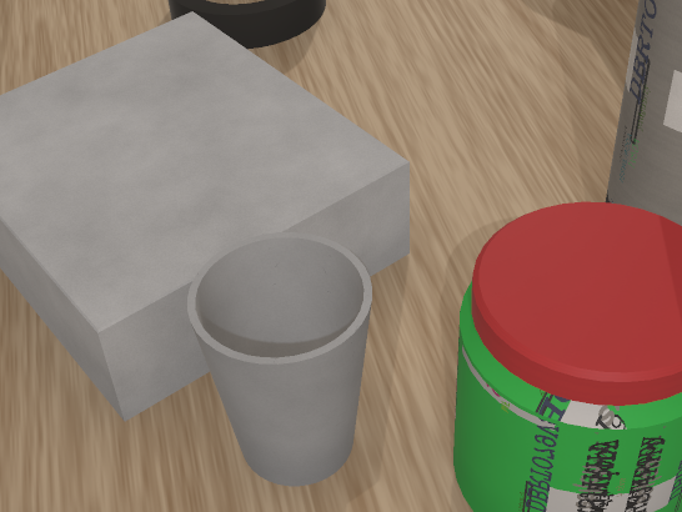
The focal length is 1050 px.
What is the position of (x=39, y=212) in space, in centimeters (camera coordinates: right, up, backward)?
(-13.2, 1.9, -45.6)

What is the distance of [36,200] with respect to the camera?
1.517ft

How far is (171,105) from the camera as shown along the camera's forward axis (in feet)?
1.675

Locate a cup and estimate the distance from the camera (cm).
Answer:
[285,317], 41.8 cm

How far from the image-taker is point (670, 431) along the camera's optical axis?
33.0cm

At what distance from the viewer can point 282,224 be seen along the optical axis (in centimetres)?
44.3

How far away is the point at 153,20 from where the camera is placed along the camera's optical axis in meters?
0.682

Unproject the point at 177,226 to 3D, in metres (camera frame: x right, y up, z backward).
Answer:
(-0.069, 0.012, -0.445)

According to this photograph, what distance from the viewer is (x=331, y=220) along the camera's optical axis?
1.500ft

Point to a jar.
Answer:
[590,379]

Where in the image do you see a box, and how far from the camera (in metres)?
(159,191), 0.463 metres

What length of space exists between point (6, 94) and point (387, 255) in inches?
8.24

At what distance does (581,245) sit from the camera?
0.356 meters

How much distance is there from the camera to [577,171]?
1.797ft
